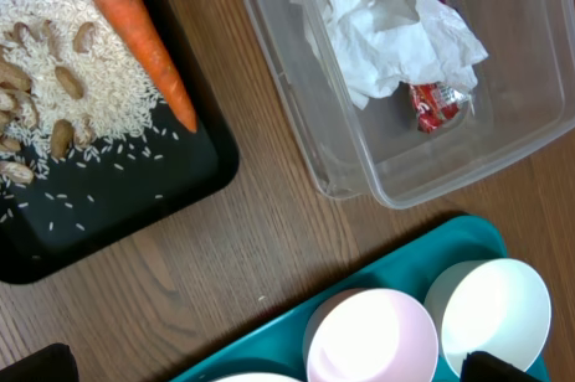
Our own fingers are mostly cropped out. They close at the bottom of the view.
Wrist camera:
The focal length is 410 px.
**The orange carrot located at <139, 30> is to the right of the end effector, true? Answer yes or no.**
no

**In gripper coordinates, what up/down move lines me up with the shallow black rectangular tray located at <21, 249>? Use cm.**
down 7.6 centimeters

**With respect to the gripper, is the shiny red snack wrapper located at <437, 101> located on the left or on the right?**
right

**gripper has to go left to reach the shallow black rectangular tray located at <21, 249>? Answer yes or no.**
yes

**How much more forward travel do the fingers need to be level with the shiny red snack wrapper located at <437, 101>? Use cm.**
27.8 centimeters

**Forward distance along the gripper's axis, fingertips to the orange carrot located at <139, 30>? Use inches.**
9.4 inches

